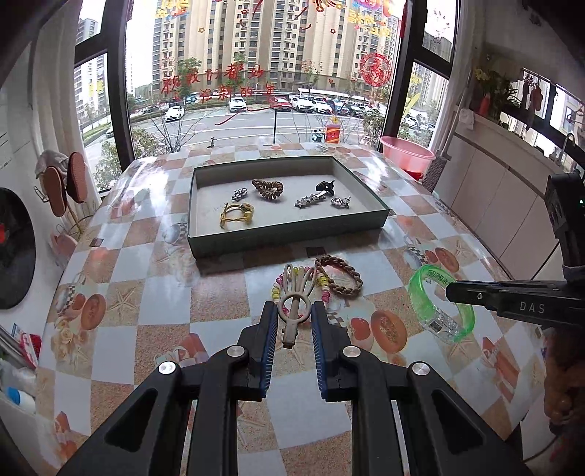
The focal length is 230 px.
Depth reading at pixel (342, 380)? I need it in millimetres. Just the number. 67
which is deeper pixel (342, 128) or pixel (151, 317) pixel (342, 128)
how far is it pixel (219, 155) to pixel (477, 304)
I need it in millimetres. Just the number. 581
